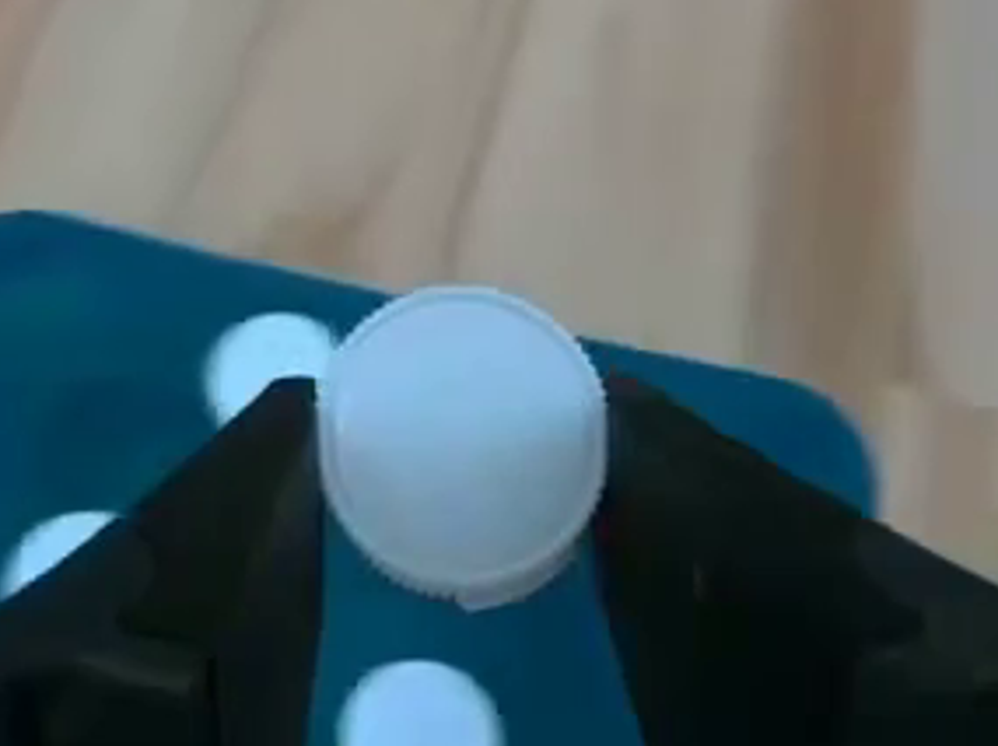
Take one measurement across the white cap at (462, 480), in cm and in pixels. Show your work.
Real size: about 2.7 cm
Opposite edges: (462, 288), (462, 604)
Size in the image = 604 - 288 = 316 px
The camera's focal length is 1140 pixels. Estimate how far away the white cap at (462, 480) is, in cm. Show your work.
Depth = focal length * real size / size in the image = 1140 * 2.7 / 316 = 9.7 cm
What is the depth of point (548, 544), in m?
0.095
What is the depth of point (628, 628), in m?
0.093
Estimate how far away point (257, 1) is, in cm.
33.5
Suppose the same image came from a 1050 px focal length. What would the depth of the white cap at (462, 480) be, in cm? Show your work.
Depth = focal length * real size / size in the image = 1050 * 2.7 / 316 = 9.0 cm
